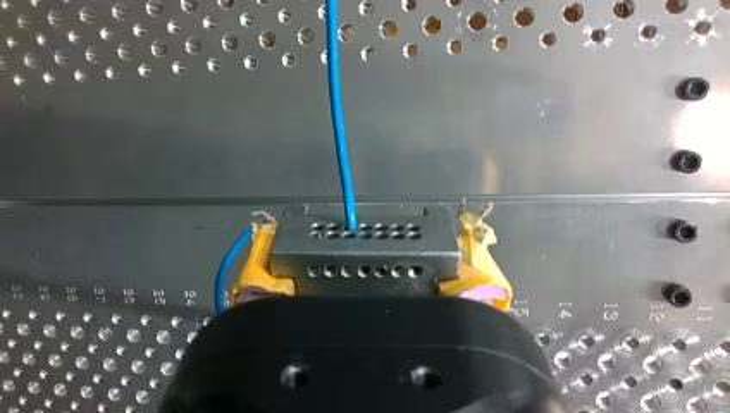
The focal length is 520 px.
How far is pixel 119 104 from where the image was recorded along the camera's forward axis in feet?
0.96

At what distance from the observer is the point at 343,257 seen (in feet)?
0.39

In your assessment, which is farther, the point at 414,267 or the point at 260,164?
the point at 260,164

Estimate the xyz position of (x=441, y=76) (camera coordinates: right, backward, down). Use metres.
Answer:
(0.036, -0.252, -0.070)

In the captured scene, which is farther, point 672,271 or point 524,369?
point 672,271

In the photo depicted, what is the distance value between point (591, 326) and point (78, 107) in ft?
1.01

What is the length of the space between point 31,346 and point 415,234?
31.6cm

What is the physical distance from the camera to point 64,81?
0.30m

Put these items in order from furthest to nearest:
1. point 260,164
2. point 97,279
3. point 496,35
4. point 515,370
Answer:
point 97,279, point 260,164, point 496,35, point 515,370

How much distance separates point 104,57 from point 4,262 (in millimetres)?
149

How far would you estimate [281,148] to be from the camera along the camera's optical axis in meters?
0.28

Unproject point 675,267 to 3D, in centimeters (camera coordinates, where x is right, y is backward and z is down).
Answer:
(14.8, -25.1, 2.2)

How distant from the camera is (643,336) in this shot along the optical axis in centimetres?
26.1

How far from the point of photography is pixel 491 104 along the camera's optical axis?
252 millimetres

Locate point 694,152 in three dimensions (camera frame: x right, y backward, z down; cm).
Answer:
(14.6, -23.2, -3.1)

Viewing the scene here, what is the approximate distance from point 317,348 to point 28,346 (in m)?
0.33

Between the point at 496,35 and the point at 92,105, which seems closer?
the point at 496,35

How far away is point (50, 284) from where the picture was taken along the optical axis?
324mm

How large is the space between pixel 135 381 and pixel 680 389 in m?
0.31

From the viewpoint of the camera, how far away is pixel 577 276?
263 mm

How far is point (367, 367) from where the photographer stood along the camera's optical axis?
0.249ft

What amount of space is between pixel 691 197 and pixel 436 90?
0.13m

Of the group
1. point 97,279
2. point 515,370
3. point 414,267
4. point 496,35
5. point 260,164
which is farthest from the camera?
point 97,279
